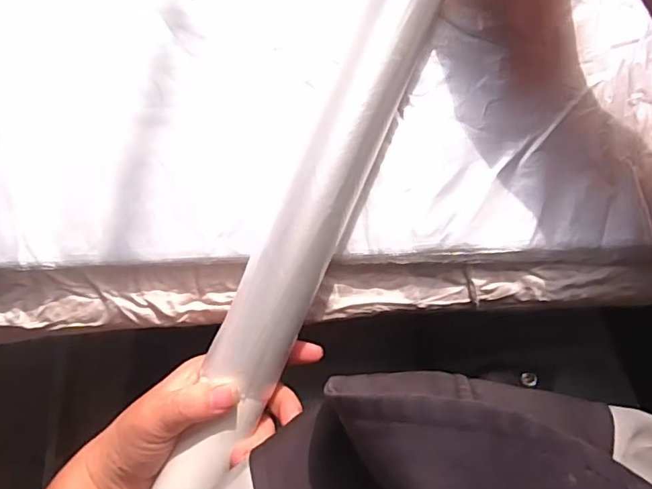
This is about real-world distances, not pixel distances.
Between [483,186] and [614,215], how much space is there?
80mm

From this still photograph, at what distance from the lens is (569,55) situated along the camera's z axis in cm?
31.9

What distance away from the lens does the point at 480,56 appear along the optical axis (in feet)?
1.05

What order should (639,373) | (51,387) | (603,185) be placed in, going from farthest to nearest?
(51,387) > (639,373) > (603,185)

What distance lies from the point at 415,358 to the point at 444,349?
0.03 meters

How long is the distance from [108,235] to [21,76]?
4.22 inches

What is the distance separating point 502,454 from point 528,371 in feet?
0.78

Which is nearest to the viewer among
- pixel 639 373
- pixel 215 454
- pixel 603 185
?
pixel 215 454

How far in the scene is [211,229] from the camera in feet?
1.04

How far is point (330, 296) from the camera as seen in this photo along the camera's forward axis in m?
0.33

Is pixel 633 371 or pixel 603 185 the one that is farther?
pixel 633 371

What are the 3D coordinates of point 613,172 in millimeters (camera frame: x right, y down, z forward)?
(173, -44, 314)

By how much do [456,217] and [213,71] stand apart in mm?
172

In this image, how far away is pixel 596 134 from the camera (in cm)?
31.6

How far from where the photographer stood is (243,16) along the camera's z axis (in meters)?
0.32

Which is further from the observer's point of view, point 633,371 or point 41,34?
point 633,371

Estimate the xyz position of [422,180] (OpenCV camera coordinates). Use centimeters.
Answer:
(5.8, -3.8, 31.4)

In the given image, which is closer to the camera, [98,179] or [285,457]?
[285,457]

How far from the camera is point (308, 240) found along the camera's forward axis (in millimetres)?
282

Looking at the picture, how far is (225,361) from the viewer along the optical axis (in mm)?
281

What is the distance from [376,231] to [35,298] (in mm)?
215

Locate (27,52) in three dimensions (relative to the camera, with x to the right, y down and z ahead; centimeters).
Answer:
(-17.7, -11.4, 31.9)

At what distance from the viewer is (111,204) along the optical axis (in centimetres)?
32.1
